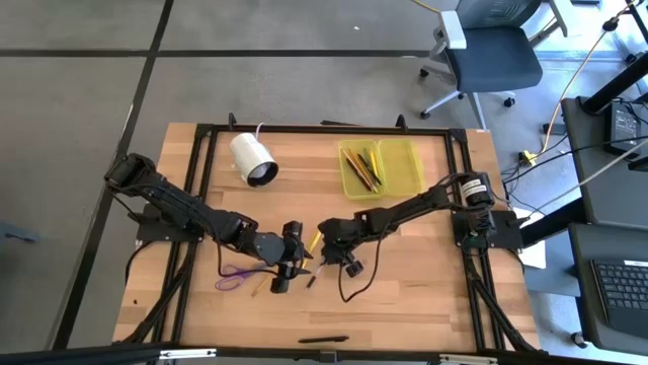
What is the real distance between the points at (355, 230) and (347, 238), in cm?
3.0
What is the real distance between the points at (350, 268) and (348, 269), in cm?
0.6
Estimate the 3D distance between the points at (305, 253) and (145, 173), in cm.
43.0
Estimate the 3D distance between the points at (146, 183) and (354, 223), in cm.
49.4
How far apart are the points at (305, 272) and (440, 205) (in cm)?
37.8
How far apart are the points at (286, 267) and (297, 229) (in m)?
0.098
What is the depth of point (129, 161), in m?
0.689
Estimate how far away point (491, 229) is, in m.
0.916
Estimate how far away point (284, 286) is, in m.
0.761
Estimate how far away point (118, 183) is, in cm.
67.5
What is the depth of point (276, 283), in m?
0.774
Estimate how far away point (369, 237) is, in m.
0.827
